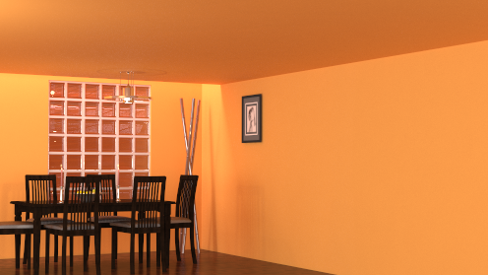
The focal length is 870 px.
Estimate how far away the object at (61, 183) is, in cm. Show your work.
Opposite edges: (61, 168), (59, 198)
Physical size ≈ 25.6 cm
Size in the image = sqrt((61 - 59)^2 + (198 - 168)^2) = 30 px
Depth = focal length * physical size / size in the image = 870 * 25.6 / 30 = 742.4 cm
